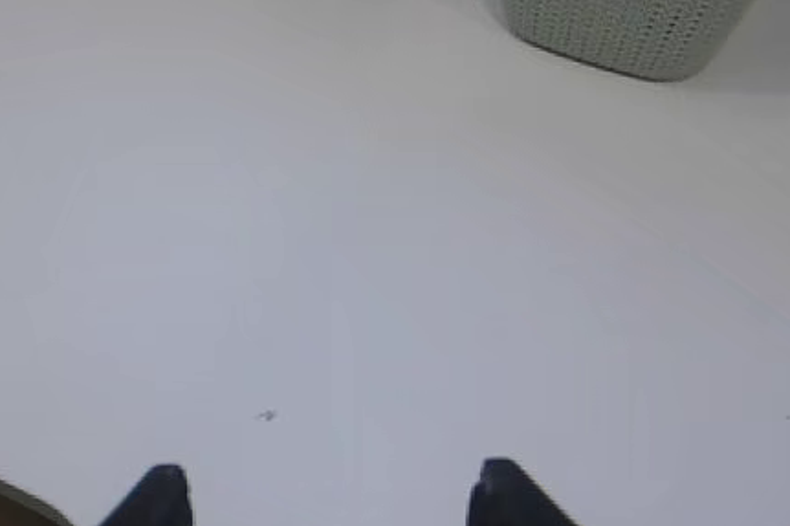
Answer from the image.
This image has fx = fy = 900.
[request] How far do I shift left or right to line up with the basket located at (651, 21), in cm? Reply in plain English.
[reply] The lateral shift required before the jaws line up with the basket located at (651, 21) is 18.3 centimeters right.
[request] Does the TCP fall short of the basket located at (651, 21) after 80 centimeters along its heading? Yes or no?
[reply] No
